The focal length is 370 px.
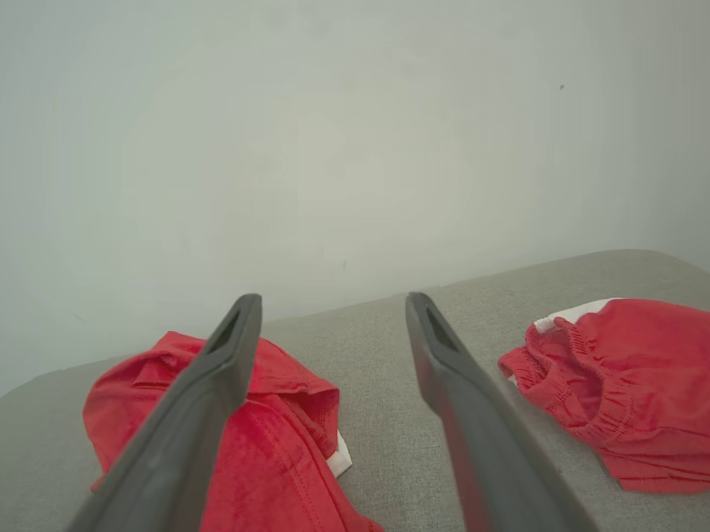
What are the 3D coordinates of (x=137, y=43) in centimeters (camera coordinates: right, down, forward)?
(-32.2, -32.9, 50.7)

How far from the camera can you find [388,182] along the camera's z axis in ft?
1.890

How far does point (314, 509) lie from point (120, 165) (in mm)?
606

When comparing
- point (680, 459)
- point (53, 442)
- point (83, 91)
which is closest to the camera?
point (680, 459)

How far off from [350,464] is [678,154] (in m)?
0.649

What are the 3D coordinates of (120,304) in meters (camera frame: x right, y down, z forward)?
(-0.459, 0.075, 0.685)

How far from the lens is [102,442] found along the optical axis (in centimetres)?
21.2

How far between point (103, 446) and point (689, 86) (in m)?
0.788

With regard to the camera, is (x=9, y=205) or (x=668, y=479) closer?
(x=668, y=479)

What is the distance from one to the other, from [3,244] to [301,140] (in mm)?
621

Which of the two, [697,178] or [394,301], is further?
[697,178]

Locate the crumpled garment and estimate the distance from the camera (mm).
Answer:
(286, 459), 226 mm

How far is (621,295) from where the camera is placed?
0.387 metres

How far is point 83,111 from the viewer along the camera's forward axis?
0.548 metres

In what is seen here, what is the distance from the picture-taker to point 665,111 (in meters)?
0.518

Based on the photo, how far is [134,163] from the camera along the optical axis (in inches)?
22.72

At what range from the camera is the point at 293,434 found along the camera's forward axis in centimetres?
23.5

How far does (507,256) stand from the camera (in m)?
0.619
